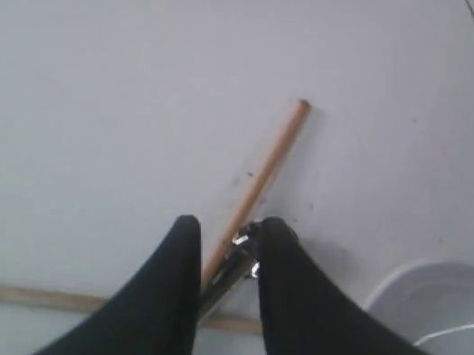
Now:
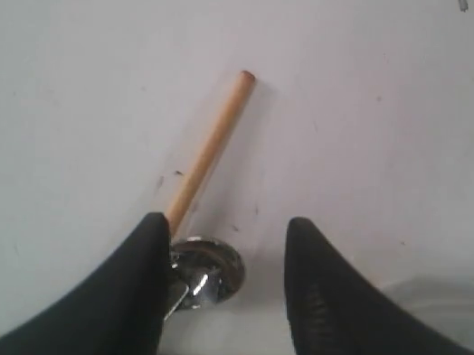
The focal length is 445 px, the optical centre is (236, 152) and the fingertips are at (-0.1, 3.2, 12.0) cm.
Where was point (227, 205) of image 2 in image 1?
[288, 201]
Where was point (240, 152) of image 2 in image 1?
[298, 161]
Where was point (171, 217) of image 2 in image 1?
[243, 206]
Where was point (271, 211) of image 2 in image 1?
[324, 207]
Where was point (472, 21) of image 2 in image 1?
out of view
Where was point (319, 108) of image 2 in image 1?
[364, 128]
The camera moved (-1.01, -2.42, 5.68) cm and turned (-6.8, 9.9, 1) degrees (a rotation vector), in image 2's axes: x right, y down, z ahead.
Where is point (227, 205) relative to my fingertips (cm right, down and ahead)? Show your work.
Match in image 1: (288, 201)
Lens distortion: small
Corrected for the turn = (288, 201) rotated by (6.8, -9.9, -1) degrees = (211, 148)
Disparity in y = 148 - 205 = -57 px
Pixels from centre = 148 - 152 = -4 px
Depth = (focal length * move down - pixels from centre * move ahead) / disparity = (445 * (-2.42) - (-4) * 5.68) / (-57) = (-1076.9 - (-22.72)) / (-57) = -1054.18 / (-57) = 18.5 cm
Right of the camera = (x - centre x) * depth / focal length = (227 - 236) * 18.5 / 445 = -0.4 cm
Down from the camera = (y - centre y) * depth / focal length = (205 - 152) * 18.5 / 445 = 2.2 cm
From the fingertips = (right, down, depth) - fingertips = (-0.4, 2.2, 18.5) - (-0.1, 3.2, 12.0) = (-0.3, -1.0, 6.5) cm
Between the fingers? no
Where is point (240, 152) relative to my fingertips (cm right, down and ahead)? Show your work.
Match in image 1: (298, 161)
Lens distortion: small
Corrected for the turn = (298, 161) rotated by (6.8, -9.9, -1) degrees = (220, 108)
Disparity in y = 108 - 152 = -44 px
Pixels from centre = 108 - 152 = -44 px
Depth = (focal length * move down - pixels from centre * move ahead) / disparity = (445 * (-2.42) - (-44) * 5.68) / (-44) = (-1076.9 - (-249.92)) / (-44) = -826.98 / (-44) = 18.8 cm
Right of the camera = (x - centre x) * depth / focal length = (240 - 236) * 18.8 / 445 = 0.2 cm
Down from the camera = (y - centre y) * depth / focal length = (152 - 152) * 18.8 / 445 = 0.0 cm
From the fingertips = (right, down, depth) - fingertips = (0.2, 0.0, 18.8) - (-0.1, 3.2, 12.0) = (0.3, -3.2, 6.8) cm
Between the fingers? no
